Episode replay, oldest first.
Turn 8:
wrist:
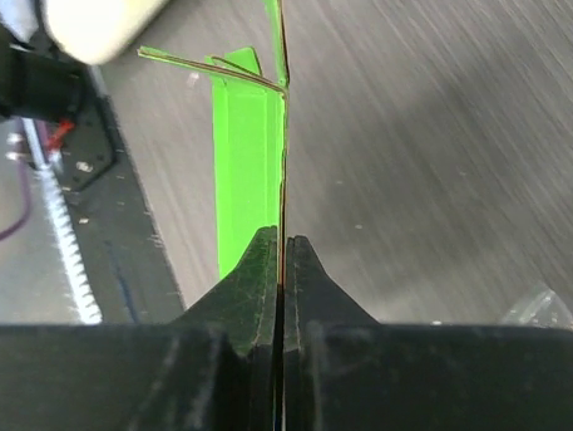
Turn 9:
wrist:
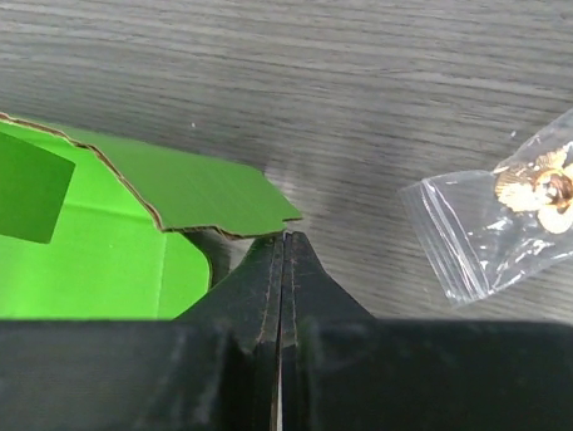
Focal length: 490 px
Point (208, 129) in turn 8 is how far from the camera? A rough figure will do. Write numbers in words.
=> Forty-one centimetres.
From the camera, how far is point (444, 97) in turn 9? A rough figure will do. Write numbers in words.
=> Fifteen centimetres.
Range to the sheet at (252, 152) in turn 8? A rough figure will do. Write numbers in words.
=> Twenty-one centimetres.
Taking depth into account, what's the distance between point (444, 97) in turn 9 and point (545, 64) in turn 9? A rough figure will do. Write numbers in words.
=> Three centimetres.
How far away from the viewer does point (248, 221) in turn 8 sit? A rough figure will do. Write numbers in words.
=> Twenty-two centimetres.
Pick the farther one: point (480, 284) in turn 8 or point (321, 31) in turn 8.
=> Point (321, 31) in turn 8.
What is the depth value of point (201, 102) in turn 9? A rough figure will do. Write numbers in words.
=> Seventeen centimetres.
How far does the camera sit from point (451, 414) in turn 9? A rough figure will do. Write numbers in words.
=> Three centimetres.
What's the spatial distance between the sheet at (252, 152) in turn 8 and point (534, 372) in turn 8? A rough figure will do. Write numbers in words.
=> Eighteen centimetres.
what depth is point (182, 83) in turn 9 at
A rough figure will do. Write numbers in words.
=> Eighteen centimetres.
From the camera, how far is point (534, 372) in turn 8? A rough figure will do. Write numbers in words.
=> Three centimetres.
